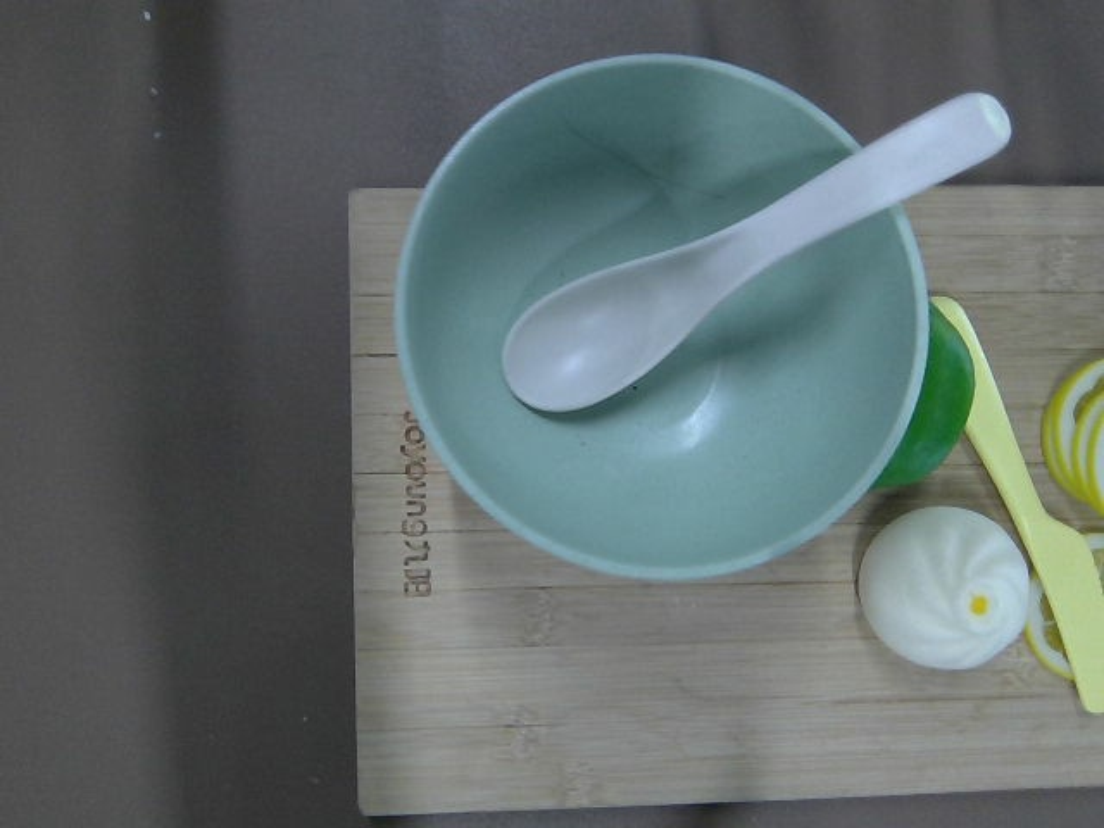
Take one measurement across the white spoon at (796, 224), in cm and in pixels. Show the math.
Actual span ≈ 15.0 cm
Endpoints: (510, 384), (1003, 110)
Span in pixels = √((1003 - 510)² + (384 - 110)²) = 564 px
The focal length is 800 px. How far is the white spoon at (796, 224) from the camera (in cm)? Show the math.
Depth = focal length × actual span / span in pixels = 800 × 15.0 / 564 = 21.3 cm
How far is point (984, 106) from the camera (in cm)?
19.8
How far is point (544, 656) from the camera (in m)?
0.309
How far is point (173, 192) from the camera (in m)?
0.310
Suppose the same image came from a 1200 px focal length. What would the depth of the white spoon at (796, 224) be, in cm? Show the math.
Depth = focal length × actual span / span in pixels = 1200 × 15.0 / 564 = 31.9 cm
